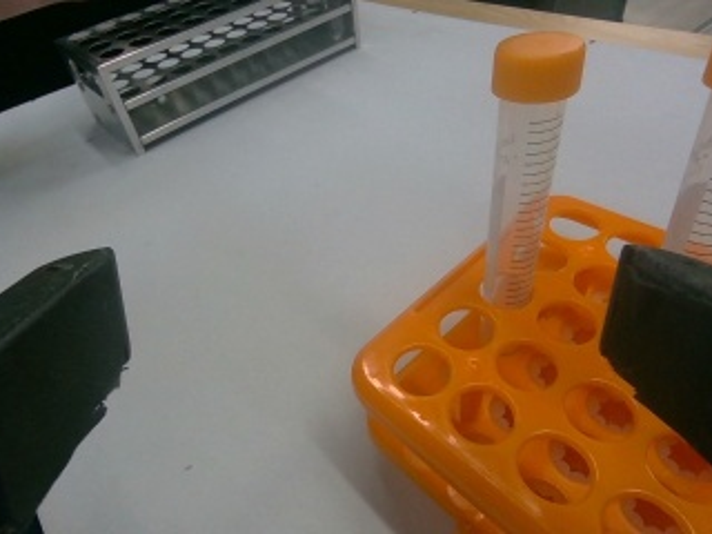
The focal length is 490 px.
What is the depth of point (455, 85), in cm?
39.0
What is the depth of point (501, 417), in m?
0.142
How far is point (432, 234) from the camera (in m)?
0.267
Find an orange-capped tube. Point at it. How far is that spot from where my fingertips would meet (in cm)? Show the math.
Where the fingertips would meet: pixel (367, 295), depth ≈ 11.2 cm
Orange-capped tube: pixel (537, 58), depth ≈ 11.2 cm
Ahead = object depth - fingertip depth = 11.2 - 11.2 = 0.0 cm
Right of the fingertips ≈ 4.0 cm
Down from the fingertips ≈ -5.5 cm
Total distance = √(ahead² + right² + down²) = √(0.0² + 4.0² + (-5.5)²) = 6.8 cm
